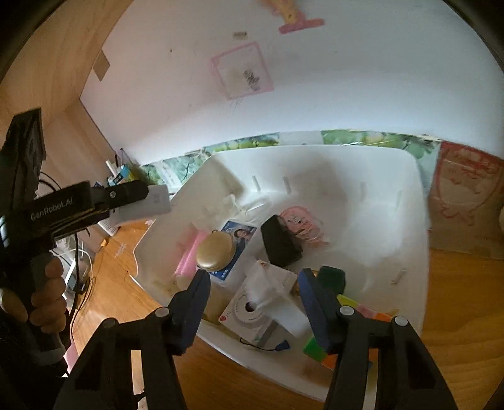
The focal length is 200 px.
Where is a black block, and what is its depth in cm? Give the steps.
Pixel: (280, 243)
Opposite edges: (262, 224), (294, 262)
Size in the image = sqrt((294 - 262)^2 + (262 - 224)^2) = 50 px
True size: about 5.8 cm
Depth = focal length * true size / size in the image = 200 * 5.8 / 50 = 23.2 cm
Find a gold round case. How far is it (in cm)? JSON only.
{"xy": [216, 252], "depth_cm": 22.1}
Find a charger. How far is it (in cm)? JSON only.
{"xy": [154, 202], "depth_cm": 15.0}
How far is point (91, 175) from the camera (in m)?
0.439
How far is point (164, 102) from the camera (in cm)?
29.0
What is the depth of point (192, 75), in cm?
23.0
